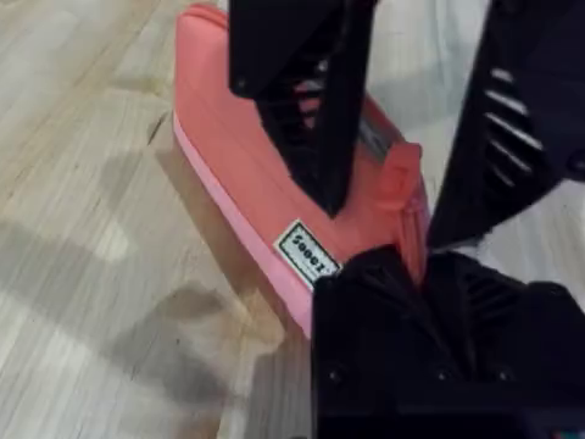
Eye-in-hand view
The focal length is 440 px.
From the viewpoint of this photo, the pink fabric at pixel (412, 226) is 177 mm away.
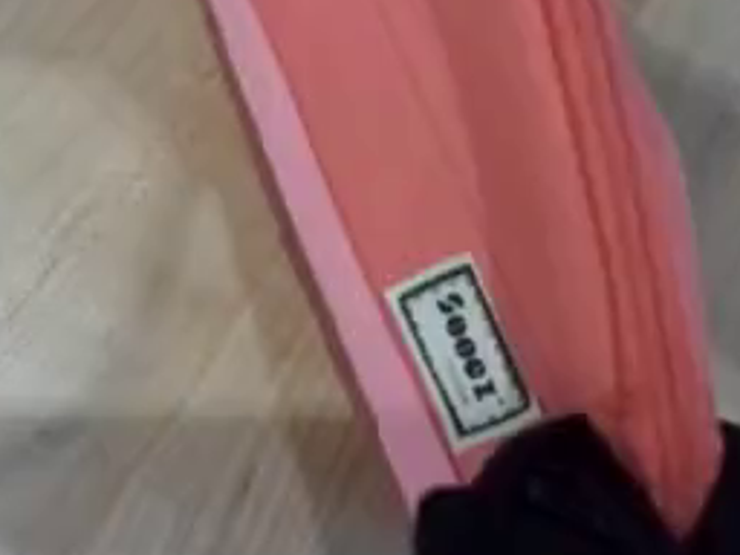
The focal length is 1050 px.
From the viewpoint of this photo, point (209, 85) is 263 mm away.
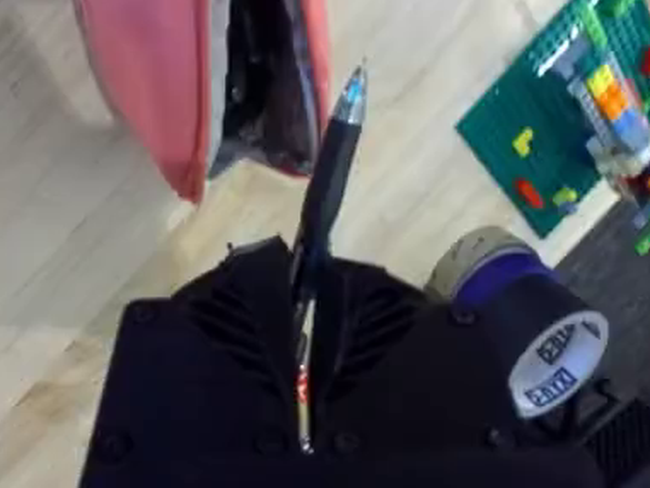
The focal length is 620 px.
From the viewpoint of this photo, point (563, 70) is 376 mm away.
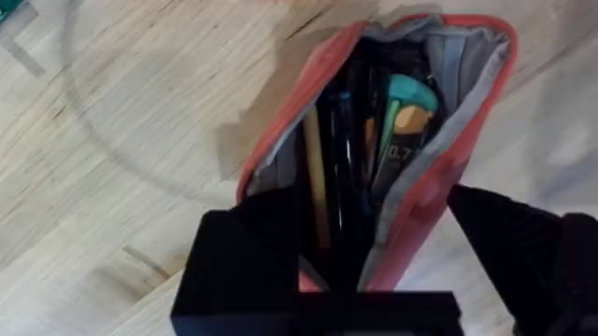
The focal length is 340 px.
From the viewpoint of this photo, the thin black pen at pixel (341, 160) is 222 mm away.
